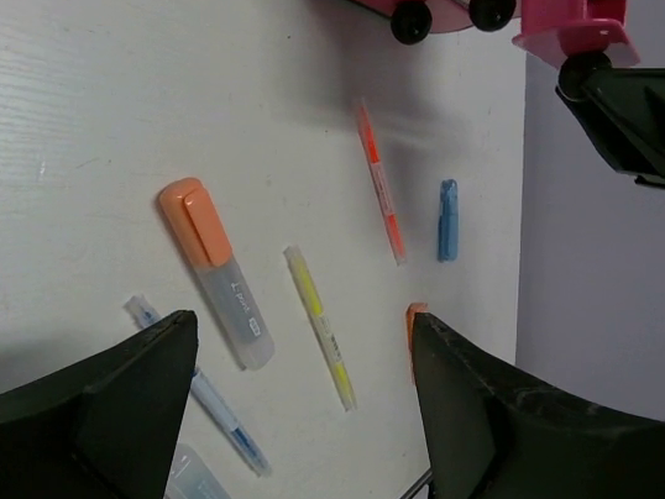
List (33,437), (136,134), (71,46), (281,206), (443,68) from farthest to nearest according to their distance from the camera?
(443,68), (281,206), (136,134), (71,46), (33,437)

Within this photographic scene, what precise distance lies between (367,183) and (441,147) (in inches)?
5.97

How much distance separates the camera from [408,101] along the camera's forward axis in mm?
443

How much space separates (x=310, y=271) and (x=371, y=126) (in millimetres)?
133

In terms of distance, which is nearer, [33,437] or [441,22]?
[33,437]

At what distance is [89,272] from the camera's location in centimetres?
20.8

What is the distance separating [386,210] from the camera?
1.349 ft

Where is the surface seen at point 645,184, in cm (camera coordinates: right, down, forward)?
(21.5, -4.4, 33.7)

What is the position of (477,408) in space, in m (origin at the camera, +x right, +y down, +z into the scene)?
(0.025, 0.028, 0.084)

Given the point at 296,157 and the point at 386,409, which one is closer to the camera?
the point at 296,157

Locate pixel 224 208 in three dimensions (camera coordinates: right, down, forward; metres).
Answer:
(-0.060, -0.023, 0.269)

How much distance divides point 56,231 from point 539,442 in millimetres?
197

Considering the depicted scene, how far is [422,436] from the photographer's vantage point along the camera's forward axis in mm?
508

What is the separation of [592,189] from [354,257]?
1.792ft

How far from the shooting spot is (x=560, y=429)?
5.8 centimetres

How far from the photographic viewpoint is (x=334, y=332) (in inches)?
14.33

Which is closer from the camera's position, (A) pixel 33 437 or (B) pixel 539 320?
(A) pixel 33 437

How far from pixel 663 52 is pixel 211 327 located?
75.2 cm

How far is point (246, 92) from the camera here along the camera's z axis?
0.28 metres

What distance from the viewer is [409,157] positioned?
44.8 cm

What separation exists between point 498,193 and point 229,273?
51.1cm

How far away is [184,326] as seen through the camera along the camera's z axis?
0.13m

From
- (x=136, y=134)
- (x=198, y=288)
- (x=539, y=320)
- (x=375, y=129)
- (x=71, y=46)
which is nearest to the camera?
(x=71, y=46)
